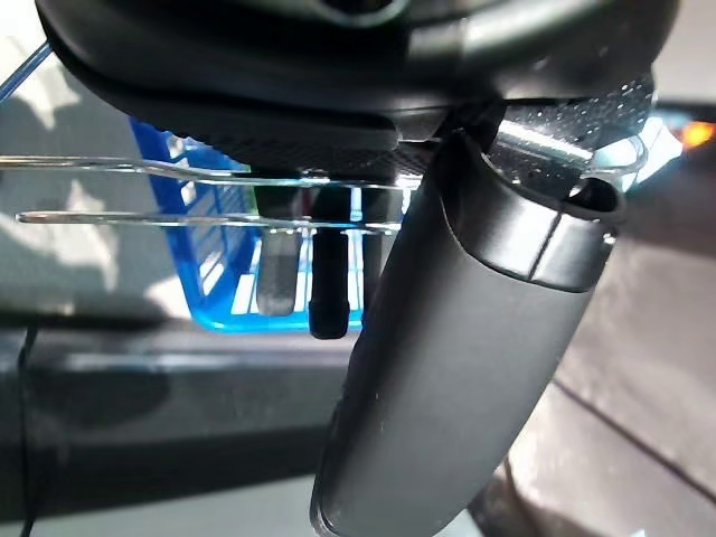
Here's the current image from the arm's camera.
the spot at <591, 474> depth value ... 0.794 metres.
measured depth of the spot at <450, 421> ... 0.077 metres.
Distance (the spot at <450, 421>, the spot at <347, 517>) ... 0.041 metres.
closer to viewer the spot at <107, 227> vs the spot at <527, 500> ... The spot at <107, 227>.
the spot at <273, 452> depth ... 0.681 metres.
less depth (the spot at <641, 344> vs the spot at <347, 517>) ... The spot at <347, 517>.
